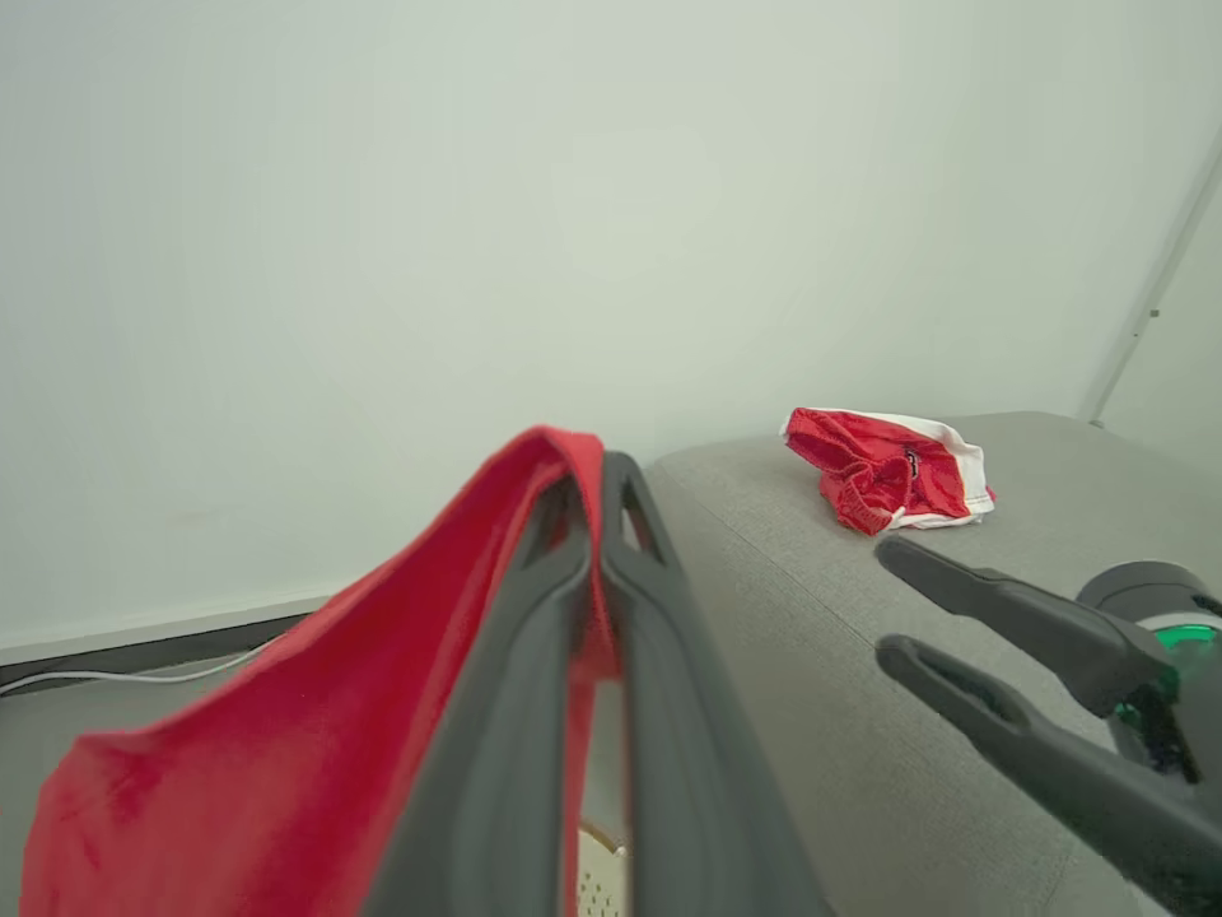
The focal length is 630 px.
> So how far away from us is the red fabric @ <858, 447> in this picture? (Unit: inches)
24.7
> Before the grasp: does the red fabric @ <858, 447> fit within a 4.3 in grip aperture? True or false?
false
